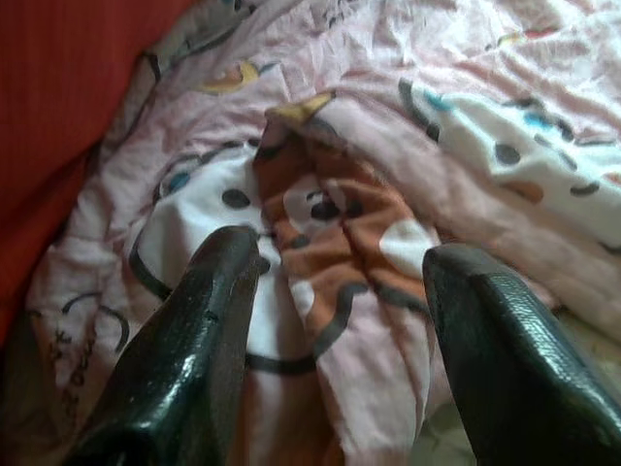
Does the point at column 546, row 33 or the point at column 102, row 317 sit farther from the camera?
The point at column 546, row 33
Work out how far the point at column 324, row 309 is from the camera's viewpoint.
~21.1 cm
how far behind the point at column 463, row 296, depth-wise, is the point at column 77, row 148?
~21.7 cm
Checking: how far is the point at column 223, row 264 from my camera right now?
~7.8 cm
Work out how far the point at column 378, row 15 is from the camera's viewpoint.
~44.4 cm
